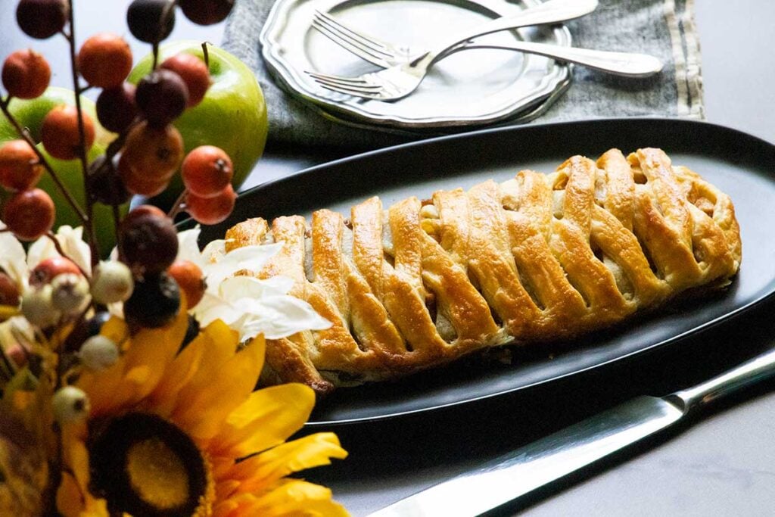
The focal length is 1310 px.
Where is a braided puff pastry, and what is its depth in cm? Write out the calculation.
Position in the image: (493, 265)
Opposite edges: (269, 343), (734, 215)
Apparent size = sqrt((734 - 269)^2 + (343 - 215)^2) = 482 px
Physical size ≈ 25.7 cm
Distance from the camera = focal length * physical size / apparent size = 1310 * 25.7 / 482 = 69.8 cm
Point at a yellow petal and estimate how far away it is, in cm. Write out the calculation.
Position in the image: (287, 460)
Opposite edges: (234, 478), (339, 442)
Apparent size = sqrt((339 - 234)^2 + (478 - 442)^2) = 111 px
Physical size ≈ 4.4 cm
Distance from the camera = focal length * physical size / apparent size = 1310 * 4.4 / 111 = 51.9 cm
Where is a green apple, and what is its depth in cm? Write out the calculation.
Position in the image: (219, 111)
Opposite edges: (197, 42), (238, 186)
Apparent size = sqrt((238 - 197)^2 + (186 - 42)^2) = 150 px
Physical size ≈ 8.5 cm
Distance from the camera = focal length * physical size / apparent size = 1310 * 8.5 / 150 = 74.2 cm
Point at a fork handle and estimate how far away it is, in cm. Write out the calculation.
Position in the image: (586, 58)
Opposite edges: (454, 49), (662, 66)
Apparent size = sqrt((662 - 454)^2 + (66 - 49)^2) = 209 px
Physical size ≈ 14.0 cm
Distance from the camera = focal length * physical size / apparent size = 1310 * 14.0 / 209 = 87.8 cm
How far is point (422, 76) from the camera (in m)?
0.860
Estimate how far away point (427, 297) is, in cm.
68.4
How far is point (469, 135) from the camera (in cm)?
80.7
